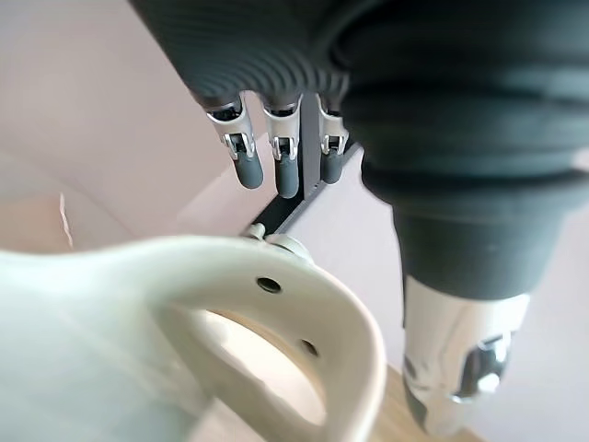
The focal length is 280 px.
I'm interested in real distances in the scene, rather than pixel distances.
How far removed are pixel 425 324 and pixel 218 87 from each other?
8.0 centimetres

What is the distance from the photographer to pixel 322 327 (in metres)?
0.141

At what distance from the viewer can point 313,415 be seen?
0.451ft

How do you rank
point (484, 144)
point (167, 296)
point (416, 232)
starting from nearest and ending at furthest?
point (484, 144), point (416, 232), point (167, 296)

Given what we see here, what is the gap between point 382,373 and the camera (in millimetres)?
148

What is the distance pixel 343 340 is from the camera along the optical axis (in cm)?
14.4

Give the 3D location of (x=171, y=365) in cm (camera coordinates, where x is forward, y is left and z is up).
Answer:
(10.4, 4.9, -5.1)

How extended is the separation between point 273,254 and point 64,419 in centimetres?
7.8

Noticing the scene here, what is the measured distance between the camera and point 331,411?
13.6 cm

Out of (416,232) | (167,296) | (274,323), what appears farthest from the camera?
(274,323)

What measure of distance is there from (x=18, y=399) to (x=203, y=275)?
0.058 metres

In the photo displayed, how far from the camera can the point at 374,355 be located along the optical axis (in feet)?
0.478

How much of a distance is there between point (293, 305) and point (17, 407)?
9.4cm

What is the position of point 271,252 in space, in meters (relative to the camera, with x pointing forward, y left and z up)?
(0.107, 0.012, -0.009)

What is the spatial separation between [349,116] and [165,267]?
0.258 feet

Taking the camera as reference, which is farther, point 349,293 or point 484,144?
point 349,293

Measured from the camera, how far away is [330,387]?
0.144 metres

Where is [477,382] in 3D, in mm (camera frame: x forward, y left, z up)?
(82, -52, -45)

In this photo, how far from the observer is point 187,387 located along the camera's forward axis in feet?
0.352

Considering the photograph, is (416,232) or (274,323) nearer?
(416,232)

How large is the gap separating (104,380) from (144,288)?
0.095 feet

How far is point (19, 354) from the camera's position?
0.239 ft

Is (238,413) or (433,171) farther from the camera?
(238,413)
